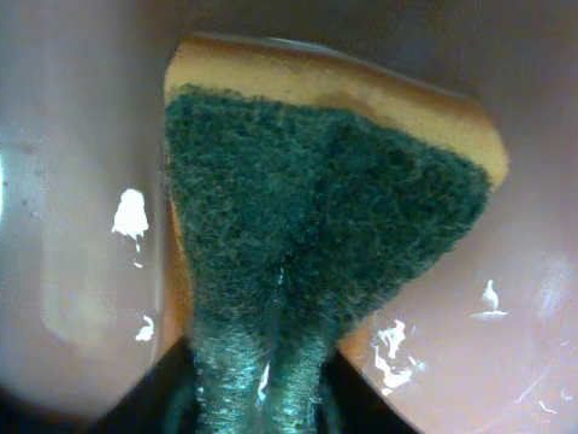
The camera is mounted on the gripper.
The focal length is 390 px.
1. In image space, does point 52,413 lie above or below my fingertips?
below
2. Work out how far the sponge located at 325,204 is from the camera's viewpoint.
about 6.8 centimetres
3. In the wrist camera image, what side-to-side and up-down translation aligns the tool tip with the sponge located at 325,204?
right: 1.3 centimetres and up: 4.4 centimetres
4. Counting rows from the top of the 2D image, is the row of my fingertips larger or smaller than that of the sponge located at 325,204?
larger
